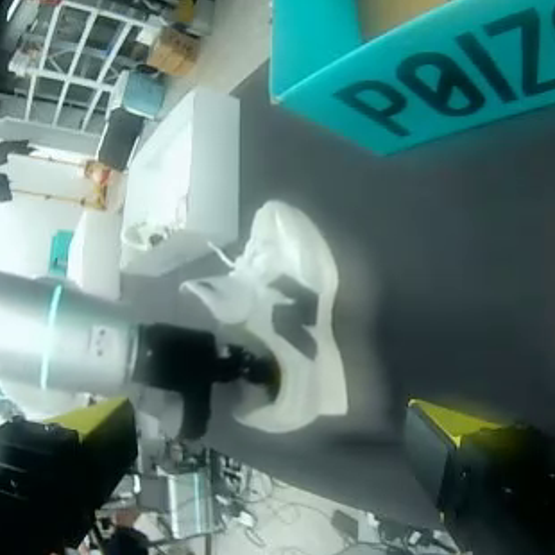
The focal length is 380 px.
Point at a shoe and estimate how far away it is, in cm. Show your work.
Location: (276, 292)
Endpoints: (246, 246), (318, 415)
Apparent size = sqrt((318 - 246)^2 + (415 - 246)^2) = 184 px
Real size ≈ 21.9 cm
Depth = focal length * real size / apparent size = 380 * 21.9 / 184 = 45.2 cm
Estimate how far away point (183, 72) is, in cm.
304.7
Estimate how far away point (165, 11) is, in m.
2.718
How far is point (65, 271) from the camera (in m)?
1.680
